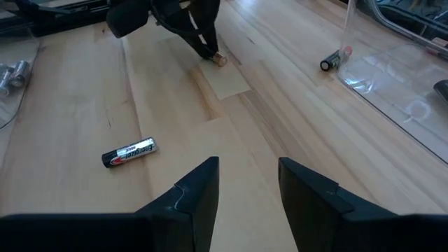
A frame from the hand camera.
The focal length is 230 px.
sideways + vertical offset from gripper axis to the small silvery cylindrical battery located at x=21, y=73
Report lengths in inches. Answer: 11.5 in to the left and 0.6 in up to line up with the small silvery cylindrical battery located at x=21, y=73.
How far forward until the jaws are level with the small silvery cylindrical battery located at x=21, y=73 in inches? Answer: 8.7 in from the fingertips.
